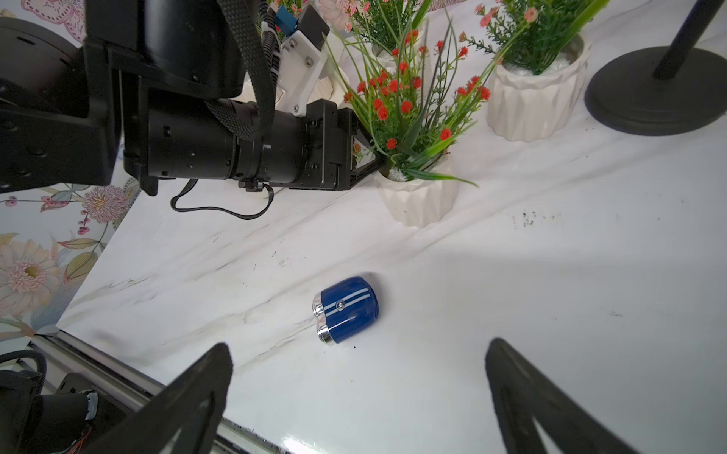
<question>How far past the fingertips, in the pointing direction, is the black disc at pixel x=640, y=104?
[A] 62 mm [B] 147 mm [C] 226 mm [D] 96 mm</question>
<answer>C</answer>
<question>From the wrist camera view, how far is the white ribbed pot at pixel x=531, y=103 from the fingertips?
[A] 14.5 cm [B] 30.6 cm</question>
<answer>B</answer>
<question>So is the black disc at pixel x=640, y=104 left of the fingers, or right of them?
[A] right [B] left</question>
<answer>A</answer>
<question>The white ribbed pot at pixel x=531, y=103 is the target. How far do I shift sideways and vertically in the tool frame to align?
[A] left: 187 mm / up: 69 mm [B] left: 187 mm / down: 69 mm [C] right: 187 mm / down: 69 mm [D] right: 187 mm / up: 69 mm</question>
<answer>D</answer>
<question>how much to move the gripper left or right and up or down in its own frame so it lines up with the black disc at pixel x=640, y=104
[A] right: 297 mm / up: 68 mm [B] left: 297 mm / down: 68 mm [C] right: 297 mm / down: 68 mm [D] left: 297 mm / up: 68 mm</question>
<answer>A</answer>
